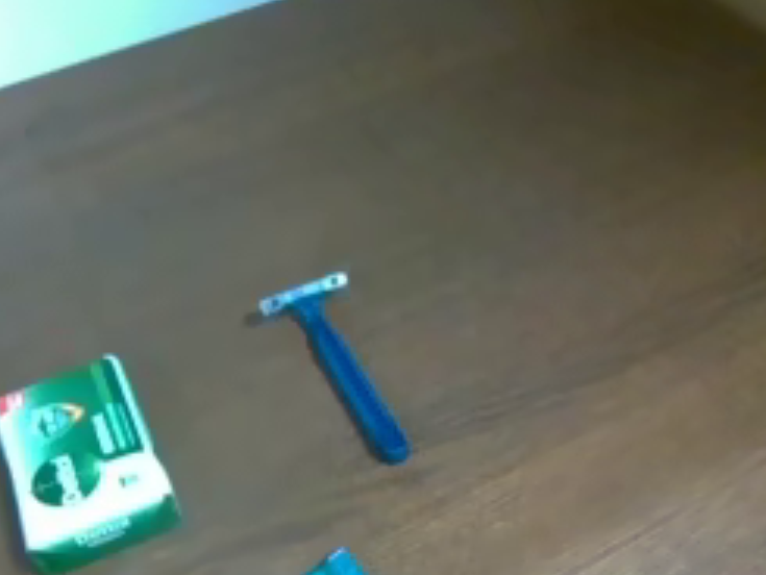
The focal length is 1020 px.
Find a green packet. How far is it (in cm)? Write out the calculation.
Pixel: (92, 485)
Endpoints: (14, 491), (148, 441)
Span in pixels = √((148 − 14)² + (491 − 441)²) = 143 px
Actual span ≈ 5.5 cm
Distance from the camera = focal length × actual span ÷ span in pixels = 1020 × 5.5 ÷ 143 = 39.2 cm
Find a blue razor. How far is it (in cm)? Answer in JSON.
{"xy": [298, 301], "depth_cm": 50.2}
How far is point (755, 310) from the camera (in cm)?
50.1
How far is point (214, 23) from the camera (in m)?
0.698
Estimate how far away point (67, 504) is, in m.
0.397
